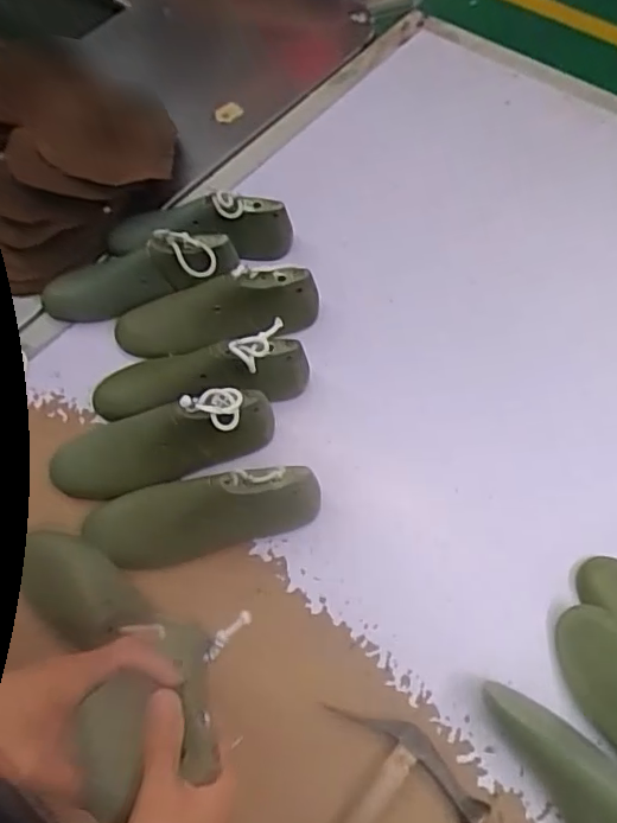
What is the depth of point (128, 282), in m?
0.757
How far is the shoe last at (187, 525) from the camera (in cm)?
66.1
